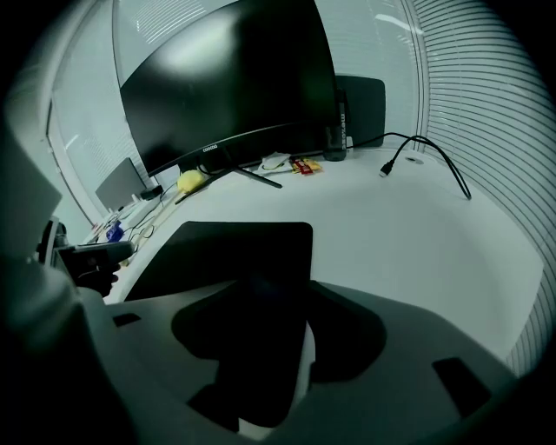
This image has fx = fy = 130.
**Question:** Pixel (331, 229) and pixel (234, 136): distance? I need it in inches. Digits only.
**Answer:** 11.2

**Question:** Depth to pixel (395, 220), please. I need it in inches. Digits only.
**Answer:** 6.2

**Question:** Distance from camera to pixel (233, 222) minus distance to pixel (380, 248): what is it? I need it in inches. Digits only.
**Answer:** 3.0

**Question:** Which is the closer of the two, pixel (296, 202) or pixel (331, 229)?
**Answer:** pixel (331, 229)

**Question:** how about pixel (318, 187), is it farther than 18 inches from the camera
Answer yes or no.
**Answer:** no

**Question:** please estimate depth for pixel (234, 136)
I need it in inches. Digits only.
**Answer:** 10.3

**Question:** How far are pixel (233, 222) and pixel (395, 220) from each other? I need it in inches. Digits only.
**Answer:** 10.0

